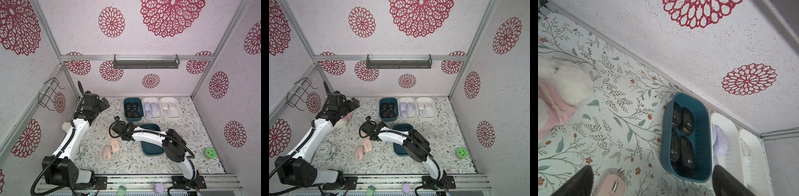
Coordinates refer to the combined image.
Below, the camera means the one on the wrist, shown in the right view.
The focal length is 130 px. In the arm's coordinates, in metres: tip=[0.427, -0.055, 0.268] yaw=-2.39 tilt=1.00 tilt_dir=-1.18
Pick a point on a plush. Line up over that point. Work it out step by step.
Plush: pixel (556, 77)
Where the gripper would land: (601, 166)
Error right in the image ≈ -0.114 m
Error up in the image ≈ 0.137 m
Image right, in the arm's axes = (cos(yaw), sin(yaw)) = (cos(-2.39), sin(-2.39)) = (-0.731, -0.683)
Image up, in the arm's axes = (-sin(yaw), cos(yaw)) = (0.683, -0.731)
Move = error right * image right + error up * image up = -0.114 * (-0.731, -0.683) + 0.137 * (0.683, -0.731) = (0.177, -0.022) m
New position = tip + move = (0.427, -0.055) + (0.177, -0.022) = (0.604, -0.077) m
Length of the move = sqrt(0.177^2 + (-0.022)^2) = 0.178 m
Lined up to begin with (within 0.02 m)? 0.178 >= 0.02, so no
